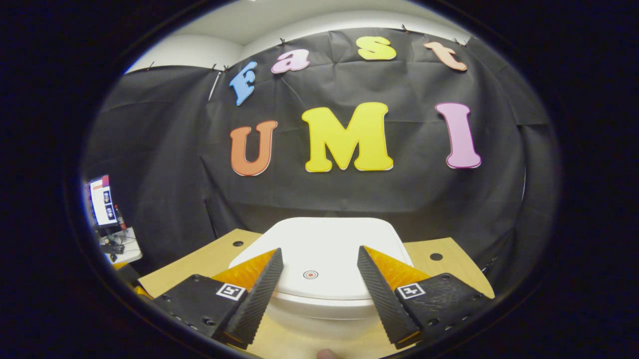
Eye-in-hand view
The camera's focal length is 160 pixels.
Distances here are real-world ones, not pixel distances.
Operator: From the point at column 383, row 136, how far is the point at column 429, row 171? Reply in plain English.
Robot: The estimated distance from the point at column 429, row 171 to the point at column 383, row 136 is 23.2 centimetres.
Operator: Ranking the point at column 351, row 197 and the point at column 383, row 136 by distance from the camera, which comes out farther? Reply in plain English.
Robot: Between the point at column 351, row 197 and the point at column 383, row 136, the more distant from the lens is the point at column 351, row 197.
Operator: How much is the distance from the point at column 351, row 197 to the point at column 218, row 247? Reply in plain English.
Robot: Taking depth into account, the point at column 351, row 197 and the point at column 218, row 247 are 70.1 centimetres apart.
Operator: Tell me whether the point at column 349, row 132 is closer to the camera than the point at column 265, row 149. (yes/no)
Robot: Yes
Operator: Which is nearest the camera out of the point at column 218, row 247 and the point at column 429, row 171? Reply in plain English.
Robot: Depth-wise, of the point at column 218, row 247 and the point at column 429, row 171, the nearer is the point at column 429, row 171.
